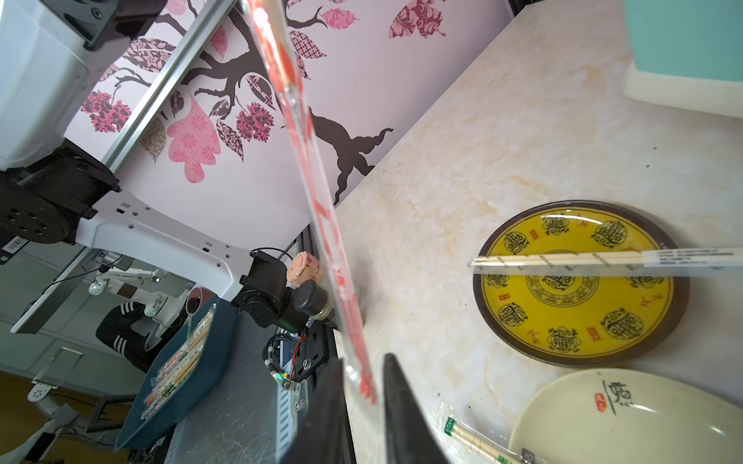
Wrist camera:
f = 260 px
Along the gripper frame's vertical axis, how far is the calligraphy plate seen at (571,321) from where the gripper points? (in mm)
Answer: 78 down
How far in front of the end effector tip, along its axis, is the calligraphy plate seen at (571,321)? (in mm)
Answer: 99
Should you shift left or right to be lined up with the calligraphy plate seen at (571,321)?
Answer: right
